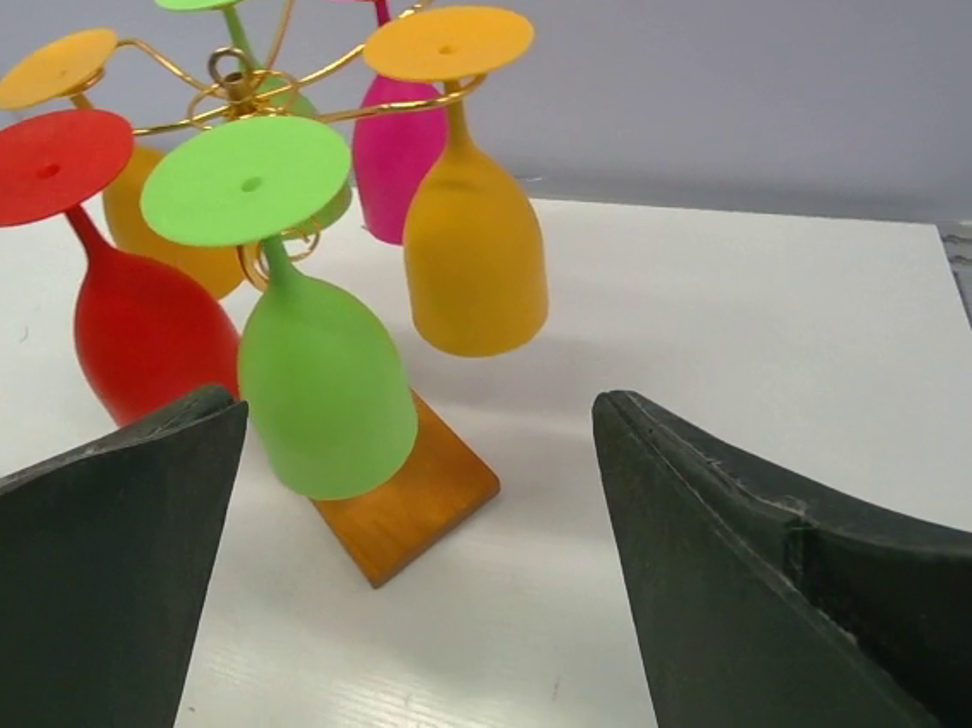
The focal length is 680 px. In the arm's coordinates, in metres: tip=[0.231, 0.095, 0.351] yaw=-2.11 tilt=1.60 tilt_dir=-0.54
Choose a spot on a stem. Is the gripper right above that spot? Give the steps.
Stem: pixel (232, 17)
Going straight down, the gripper lands at: (503, 721)
Error right in the image ≈ -0.123 m
Error up in the image ≈ 0.312 m
Image right, in the arm's axes = (cos(yaw), sin(yaw)) = (cos(-2.11), sin(-2.11)) = (-0.513, -0.858)
Image up, in the arm's axes = (-sin(yaw), cos(yaw)) = (0.858, -0.513)
Move = error right · image right + error up · image up = -0.123 · (-0.513, -0.858) + 0.312 · (0.858, -0.513) = (0.331, -0.055) m
New position = tip + move = (0.231, 0.095) + (0.331, -0.055) = (0.562, 0.040) m
Length of the move = √(0.331² + (-0.055)²) = 0.336 m
Lined up (within 0.02 m)? 0.336 ≥ 0.02, so no
